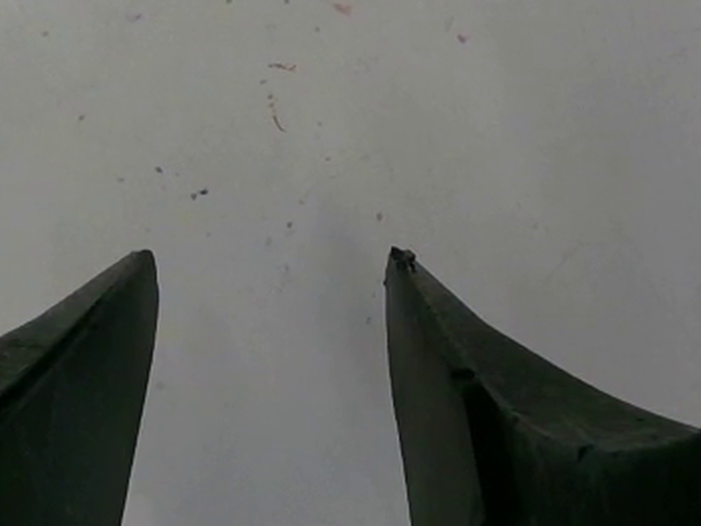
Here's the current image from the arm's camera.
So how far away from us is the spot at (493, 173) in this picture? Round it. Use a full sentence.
The spot at (493, 173) sits 28 cm from the camera.
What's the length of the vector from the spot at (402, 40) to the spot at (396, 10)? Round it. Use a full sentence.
A straight line from the spot at (402, 40) to the spot at (396, 10) would be 1 cm long.
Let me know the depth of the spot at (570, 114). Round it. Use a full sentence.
The depth of the spot at (570, 114) is 27 cm.
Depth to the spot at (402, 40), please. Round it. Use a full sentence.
The spot at (402, 40) is at a depth of 26 cm.
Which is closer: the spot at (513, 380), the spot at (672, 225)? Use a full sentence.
When the spot at (513, 380) and the spot at (672, 225) are compared by distance to the camera, the closer is the spot at (513, 380).
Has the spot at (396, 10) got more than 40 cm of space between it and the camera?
nope
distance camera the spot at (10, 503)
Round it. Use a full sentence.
The spot at (10, 503) has a depth from the camera of 8 cm.
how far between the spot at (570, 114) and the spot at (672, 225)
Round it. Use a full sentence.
Taking depth into account, the spot at (570, 114) and the spot at (672, 225) are 6 cm apart.
